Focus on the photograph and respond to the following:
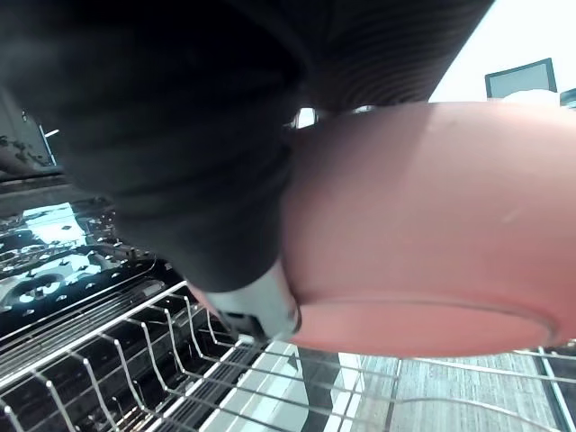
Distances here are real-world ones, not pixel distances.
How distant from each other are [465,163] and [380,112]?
31 mm

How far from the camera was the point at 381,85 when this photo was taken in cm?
8.4

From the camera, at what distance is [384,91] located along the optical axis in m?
0.087

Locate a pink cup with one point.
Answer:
(423, 225)

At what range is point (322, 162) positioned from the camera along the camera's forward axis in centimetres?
9.2

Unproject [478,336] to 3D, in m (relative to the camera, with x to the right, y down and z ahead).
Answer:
(0.100, 0.055, 0.137)

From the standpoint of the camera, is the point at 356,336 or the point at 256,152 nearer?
the point at 256,152

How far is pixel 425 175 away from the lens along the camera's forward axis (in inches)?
3.39

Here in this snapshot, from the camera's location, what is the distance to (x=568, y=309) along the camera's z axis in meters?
0.084

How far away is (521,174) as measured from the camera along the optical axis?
0.084 meters

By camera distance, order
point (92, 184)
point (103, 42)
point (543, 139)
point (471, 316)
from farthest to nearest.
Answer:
point (471, 316) → point (543, 139) → point (92, 184) → point (103, 42)

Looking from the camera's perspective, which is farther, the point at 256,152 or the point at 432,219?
the point at 432,219

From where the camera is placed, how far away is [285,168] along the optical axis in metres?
0.080

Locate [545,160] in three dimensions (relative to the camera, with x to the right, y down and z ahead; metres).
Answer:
(0.083, -0.021, 0.084)

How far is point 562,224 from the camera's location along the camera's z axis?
8.4cm

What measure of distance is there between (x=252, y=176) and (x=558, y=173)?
9.7cm

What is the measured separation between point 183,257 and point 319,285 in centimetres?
5.4

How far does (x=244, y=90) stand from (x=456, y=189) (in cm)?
7.0
